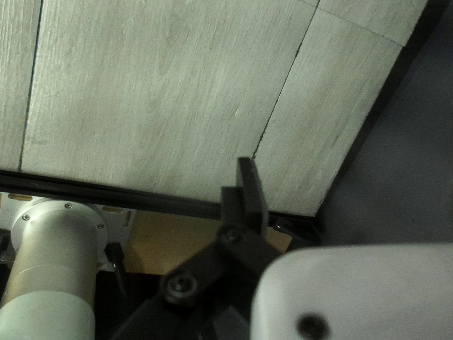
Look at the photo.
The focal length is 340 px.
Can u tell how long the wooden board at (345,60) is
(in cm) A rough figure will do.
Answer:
29 cm
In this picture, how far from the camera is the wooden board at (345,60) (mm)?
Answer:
466 mm
